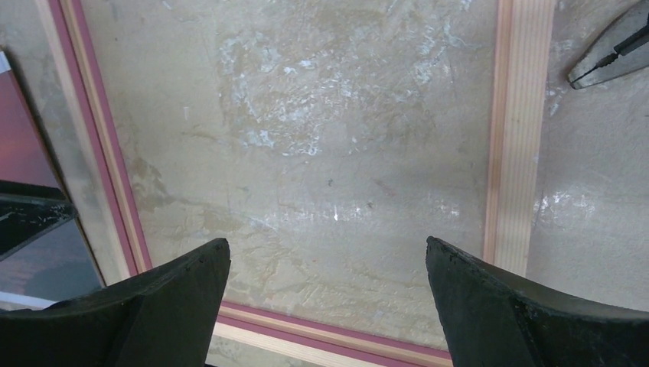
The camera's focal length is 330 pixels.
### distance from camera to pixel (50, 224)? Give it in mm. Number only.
244

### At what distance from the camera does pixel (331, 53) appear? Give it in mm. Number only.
193

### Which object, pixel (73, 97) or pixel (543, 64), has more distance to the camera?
pixel (73, 97)

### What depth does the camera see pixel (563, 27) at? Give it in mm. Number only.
148

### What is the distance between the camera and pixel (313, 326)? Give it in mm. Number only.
267

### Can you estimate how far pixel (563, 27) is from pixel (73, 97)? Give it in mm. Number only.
365

